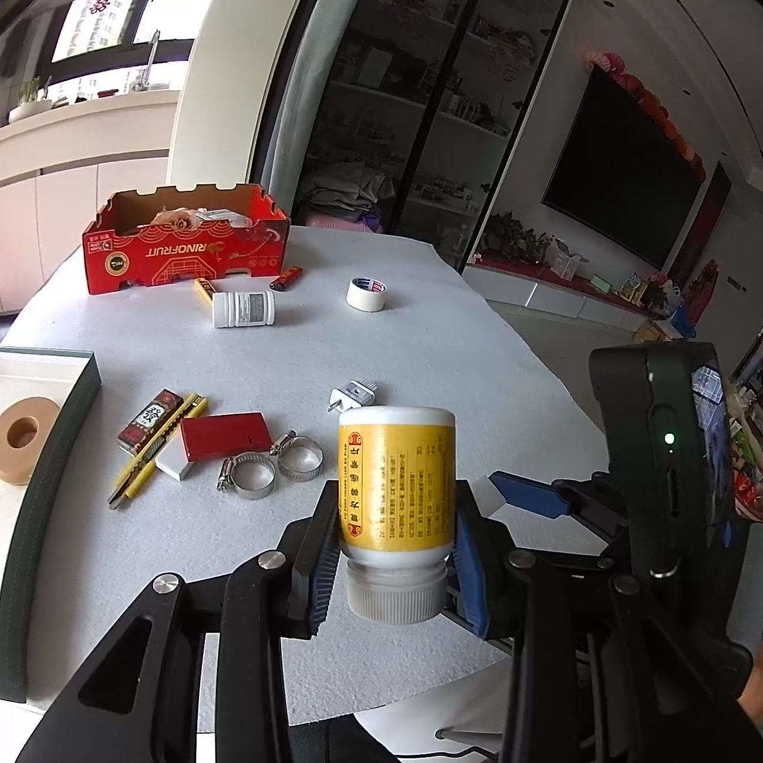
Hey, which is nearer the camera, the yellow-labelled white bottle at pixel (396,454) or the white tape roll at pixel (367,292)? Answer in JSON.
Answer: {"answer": "yellow-labelled white bottle"}
